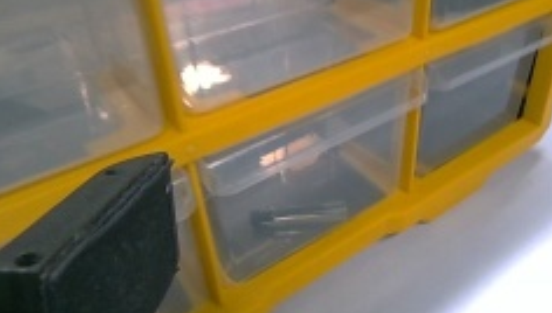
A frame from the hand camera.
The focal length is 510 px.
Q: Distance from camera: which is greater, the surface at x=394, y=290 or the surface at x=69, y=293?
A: surface at x=394, y=290
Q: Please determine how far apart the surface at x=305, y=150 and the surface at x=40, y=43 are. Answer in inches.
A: 4.0
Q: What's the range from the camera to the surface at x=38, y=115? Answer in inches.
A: 6.2
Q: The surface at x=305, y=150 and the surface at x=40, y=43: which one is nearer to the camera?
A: surface at x=40, y=43
